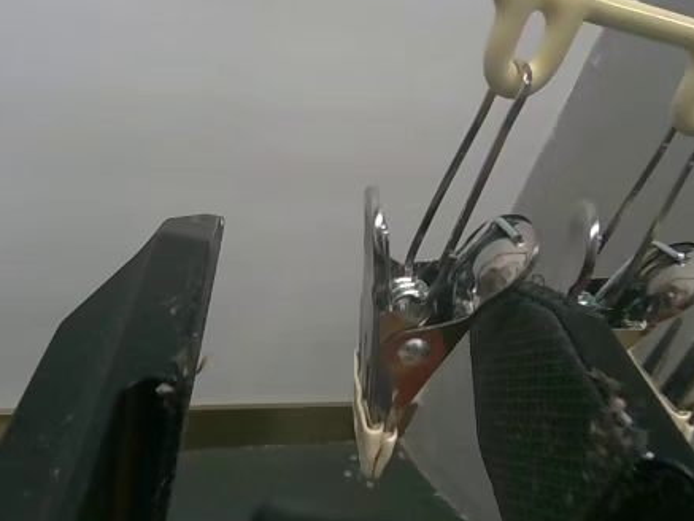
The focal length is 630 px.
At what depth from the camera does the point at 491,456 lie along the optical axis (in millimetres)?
90

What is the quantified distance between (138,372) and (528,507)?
0.050 meters

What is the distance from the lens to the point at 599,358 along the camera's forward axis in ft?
0.249

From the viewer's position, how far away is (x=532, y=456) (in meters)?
0.080

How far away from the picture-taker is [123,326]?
2.68 inches

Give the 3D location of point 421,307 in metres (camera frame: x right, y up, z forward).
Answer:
(0.011, -0.007, 0.100)

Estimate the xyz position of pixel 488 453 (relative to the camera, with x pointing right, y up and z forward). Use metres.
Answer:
(0.020, -0.027, 0.091)

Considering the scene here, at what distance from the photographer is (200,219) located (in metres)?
0.090

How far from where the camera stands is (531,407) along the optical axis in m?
0.082

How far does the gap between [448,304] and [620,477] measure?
38 mm

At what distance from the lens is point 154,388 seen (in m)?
0.062

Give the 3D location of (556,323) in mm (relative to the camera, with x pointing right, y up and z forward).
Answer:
(26, -8, 82)

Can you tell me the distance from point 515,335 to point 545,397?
0.012m

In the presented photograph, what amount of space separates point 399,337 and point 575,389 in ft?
0.113

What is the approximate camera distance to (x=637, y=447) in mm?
65

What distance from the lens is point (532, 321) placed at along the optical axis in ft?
0.283
